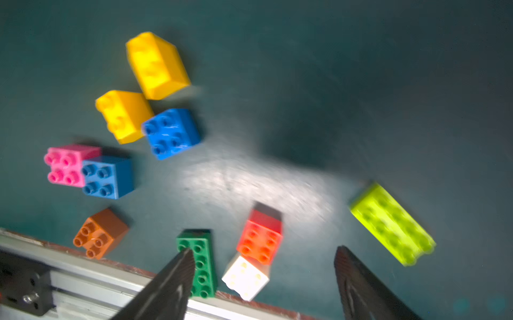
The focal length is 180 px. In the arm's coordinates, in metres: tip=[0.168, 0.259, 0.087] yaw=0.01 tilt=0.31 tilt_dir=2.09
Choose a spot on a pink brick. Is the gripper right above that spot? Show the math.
Pink brick: pixel (64, 164)
Spot straight below the gripper: (271, 199)
Gap right in the image ≈ -0.189 m
Gap up in the image ≈ 0.029 m
Image right, in the arm's axes = (cos(yaw), sin(yaw)) = (cos(0.01), sin(0.01)) = (1.000, 0.010)
Image up, in the arm's axes = (-sin(yaw), cos(yaw)) = (-0.010, 1.000)
Move = gap right · image right + gap up · image up = -0.189 · (1.000, 0.010) + 0.029 · (-0.010, 1.000) = (-0.189, 0.027) m
Target = tip + move = (0.168, 0.259) + (-0.189, 0.027) = (-0.021, 0.286) m
Length of the move = √((-0.189)² + 0.027²) = 0.191 m
Lined up (within 0.02 m)? 0.191 ≥ 0.02, so no
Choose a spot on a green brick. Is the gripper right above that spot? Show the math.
Green brick: pixel (201, 266)
Spot straight below the gripper: (271, 199)
Gap right in the image ≈ -0.070 m
Gap up in the image ≈ -0.068 m
Image right, in the arm's axes = (cos(yaw), sin(yaw)) = (cos(0.01), sin(0.01)) = (1.000, 0.010)
Image up, in the arm's axes = (-sin(yaw), cos(yaw)) = (-0.010, 1.000)
Move = gap right · image right + gap up · image up = -0.070 · (1.000, 0.010) + (-0.068) · (-0.010, 1.000) = (-0.069, -0.069) m
Target = tip + move = (0.168, 0.259) + (-0.069, -0.069) = (0.099, 0.190) m
Length of the move = √((-0.069)² + (-0.069)²) = 0.098 m
Lined up (within 0.02 m)? 0.098 ≥ 0.02, so no
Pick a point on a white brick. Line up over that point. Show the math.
White brick: pixel (246, 278)
Spot straight below the gripper: (271, 199)
Gap right in the image ≈ -0.021 m
Gap up in the image ≈ -0.068 m
Image right, in the arm's axes = (cos(yaw), sin(yaw)) = (cos(0.01), sin(0.01)) = (1.000, 0.010)
Image up, in the arm's axes = (-sin(yaw), cos(yaw)) = (-0.010, 1.000)
Move = gap right · image right + gap up · image up = -0.021 · (1.000, 0.010) + (-0.068) · (-0.010, 1.000) = (-0.020, -0.068) m
Target = tip + move = (0.168, 0.259) + (-0.020, -0.068) = (0.148, 0.191) m
Length of the move = √((-0.020)² + (-0.068)²) = 0.071 m
Lined up before the move (within 0.02 m)? 0.071 ≥ 0.02, so no
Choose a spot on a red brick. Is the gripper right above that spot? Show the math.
Red brick: pixel (261, 239)
Spot straight below the gripper: (271, 199)
Gap right in the image ≈ -0.007 m
Gap up in the image ≈ -0.028 m
Image right, in the arm's axes = (cos(yaw), sin(yaw)) = (cos(0.01), sin(0.01)) = (1.000, 0.010)
Image up, in the arm's axes = (-sin(yaw), cos(yaw)) = (-0.010, 1.000)
Move = gap right · image right + gap up · image up = -0.007 · (1.000, 0.010) + (-0.028) · (-0.010, 1.000) = (-0.007, -0.028) m
Target = tip + move = (0.168, 0.259) + (-0.007, -0.028) = (0.161, 0.231) m
Length of the move = √((-0.007)² + (-0.028)²) = 0.029 m
Lined up (within 0.02 m)? 0.029 ≥ 0.02, so no
